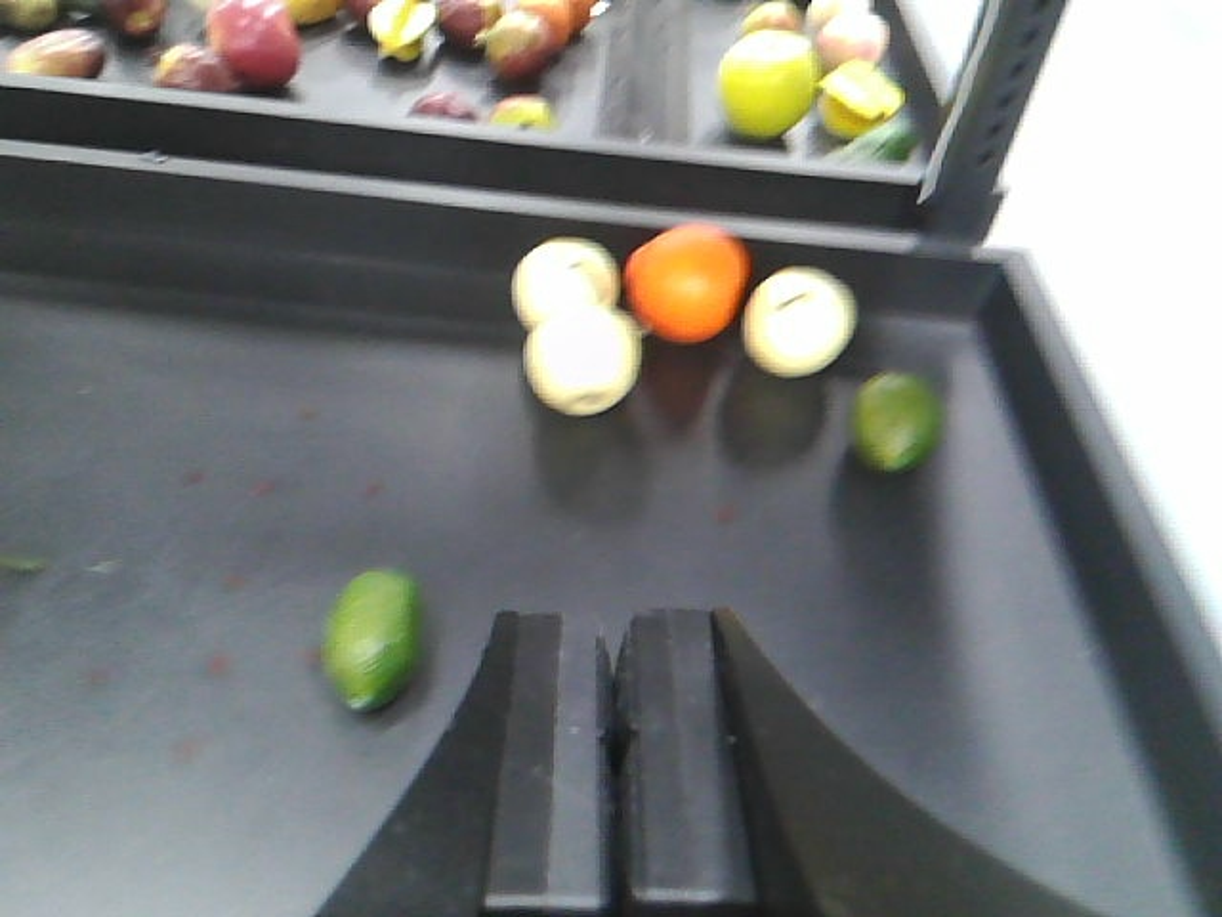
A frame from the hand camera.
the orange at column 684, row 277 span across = 96 millimeters
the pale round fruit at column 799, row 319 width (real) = 88 millimeters
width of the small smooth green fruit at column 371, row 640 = 50 millimeters
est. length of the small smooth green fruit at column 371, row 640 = 78 millimeters
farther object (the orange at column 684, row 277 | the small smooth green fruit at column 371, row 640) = the orange
